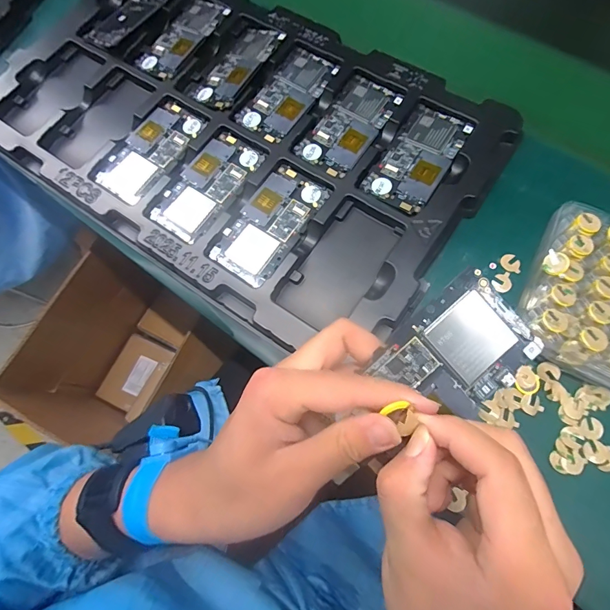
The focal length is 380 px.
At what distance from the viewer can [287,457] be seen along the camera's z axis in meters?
0.204

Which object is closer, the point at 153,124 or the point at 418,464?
the point at 418,464

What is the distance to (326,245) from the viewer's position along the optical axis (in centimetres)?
37.8

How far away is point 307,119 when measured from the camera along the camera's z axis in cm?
41.5

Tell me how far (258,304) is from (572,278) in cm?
27.5

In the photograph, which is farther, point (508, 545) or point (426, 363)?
point (426, 363)

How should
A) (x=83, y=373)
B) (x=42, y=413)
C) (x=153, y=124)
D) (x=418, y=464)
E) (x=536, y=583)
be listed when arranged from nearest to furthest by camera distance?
1. (x=536, y=583)
2. (x=418, y=464)
3. (x=153, y=124)
4. (x=42, y=413)
5. (x=83, y=373)

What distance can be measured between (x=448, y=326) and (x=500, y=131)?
272 millimetres

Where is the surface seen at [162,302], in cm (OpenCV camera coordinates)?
(-36.3, -1.1, 100.3)

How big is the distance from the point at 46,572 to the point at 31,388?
594mm

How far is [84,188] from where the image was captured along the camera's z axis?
1.369 feet

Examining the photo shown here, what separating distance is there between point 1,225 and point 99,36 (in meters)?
0.577

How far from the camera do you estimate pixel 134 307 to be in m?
0.931

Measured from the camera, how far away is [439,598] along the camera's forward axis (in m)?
0.168

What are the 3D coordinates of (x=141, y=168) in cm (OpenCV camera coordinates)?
(-17.9, -15.3, 42.6)

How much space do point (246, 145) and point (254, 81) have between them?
0.277 ft

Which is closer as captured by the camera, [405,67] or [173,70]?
[405,67]

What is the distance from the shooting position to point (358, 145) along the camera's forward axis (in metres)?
0.395

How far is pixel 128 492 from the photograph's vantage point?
0.819ft

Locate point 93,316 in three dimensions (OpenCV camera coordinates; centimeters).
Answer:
(-43.9, 2.2, 82.5)

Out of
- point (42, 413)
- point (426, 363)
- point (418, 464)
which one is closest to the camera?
point (418, 464)

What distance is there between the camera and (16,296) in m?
1.221

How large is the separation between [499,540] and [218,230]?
1.107 feet
